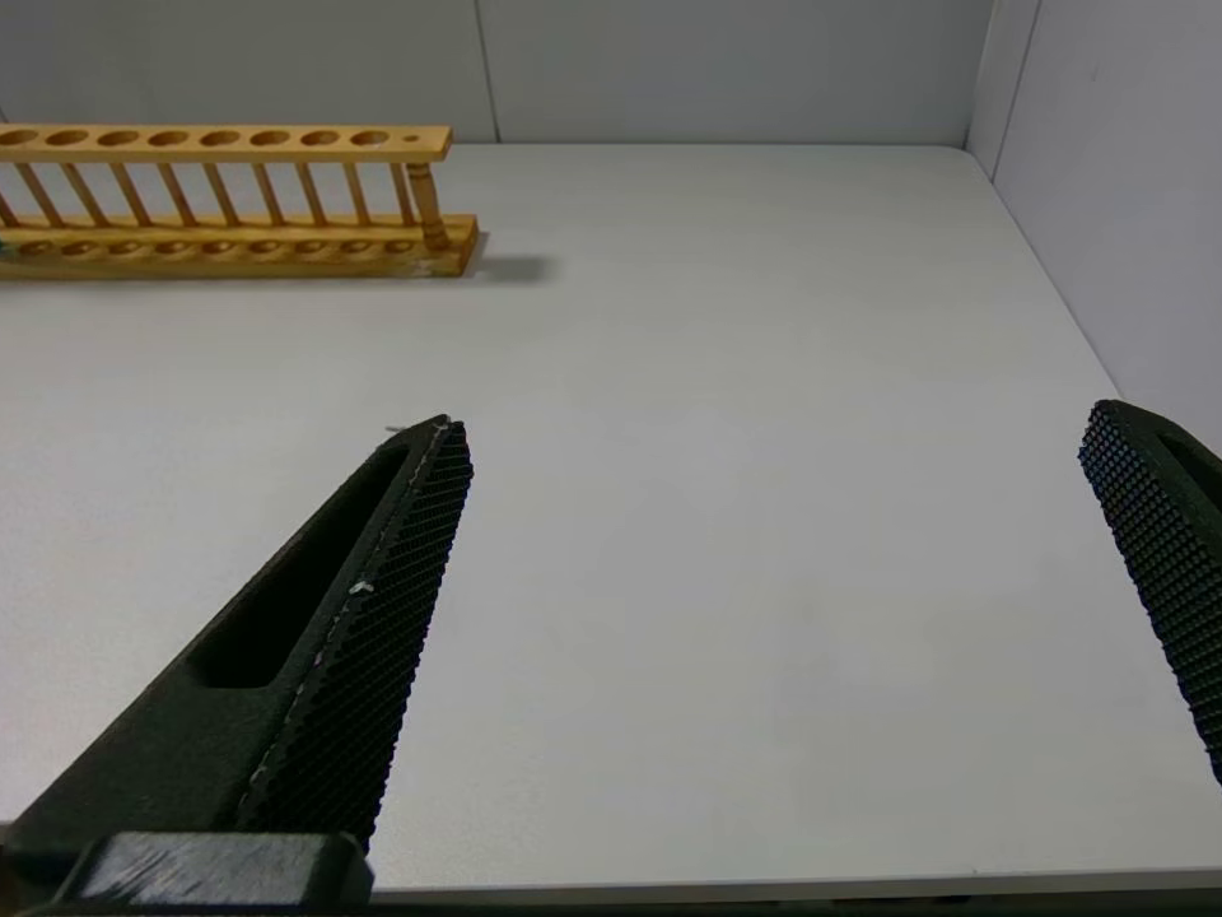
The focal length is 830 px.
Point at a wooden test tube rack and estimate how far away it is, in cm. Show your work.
Pixel: (103, 243)
Endpoints: (185, 126), (185, 277)
Apparent size = 277 − 126 = 151 px
Real size ≈ 9.2 cm
Distance from the camera = focal length × real size / apparent size = 830 × 9.2 / 151 = 50.6 cm
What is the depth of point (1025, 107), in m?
0.644
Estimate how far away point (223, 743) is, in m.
0.065
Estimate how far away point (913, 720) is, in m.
0.309
